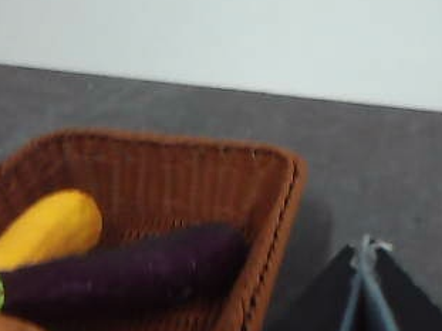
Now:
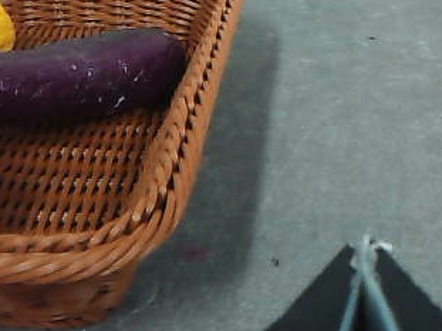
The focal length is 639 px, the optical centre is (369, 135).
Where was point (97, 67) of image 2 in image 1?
[169, 264]
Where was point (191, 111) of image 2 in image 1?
[246, 314]
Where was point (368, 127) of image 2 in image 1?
hidden
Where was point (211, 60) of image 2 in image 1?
[267, 260]
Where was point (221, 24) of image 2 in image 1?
[278, 222]
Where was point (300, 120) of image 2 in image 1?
hidden
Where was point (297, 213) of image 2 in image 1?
out of view
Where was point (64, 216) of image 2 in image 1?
out of view
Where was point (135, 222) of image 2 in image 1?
out of view
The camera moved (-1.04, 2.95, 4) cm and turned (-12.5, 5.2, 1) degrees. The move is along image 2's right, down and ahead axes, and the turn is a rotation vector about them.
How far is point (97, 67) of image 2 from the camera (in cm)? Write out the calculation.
Same point in image 1: (169, 264)
Lens distortion: small
Without the rotation = (169, 264) rotated by (12.5, -5.2, -1) degrees = (109, 129)
Shift in y = 129 − 67 = 62 px
Pixels from centre = 129 − 135 = -6 px
Depth = (focal length × move down − pixels from centre × move ahead) / shift = (639 × 2.95 − (-6) × 4) / 62 = (1885.05 − (-24)) / 62 = 1909.05 / 62 = 30.8 cm
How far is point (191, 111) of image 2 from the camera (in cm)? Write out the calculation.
Same point in image 1: (246, 314)
Lens distortion: small
Without the rotation = (246, 314) rotated by (12.5, -5.2, -1) degrees = (192, 175)
Shift in y = 175 − 111 = 64 px
Pixels from centre = 175 − 135 = 40 px
Depth = (focal length × move down − pixels from centre × move ahead) / shift = (639 × 2.95 − 40 × 4) / 64 = (1885.05 − 160) / 64 = 1725.05 / 64 = 27.0 cm
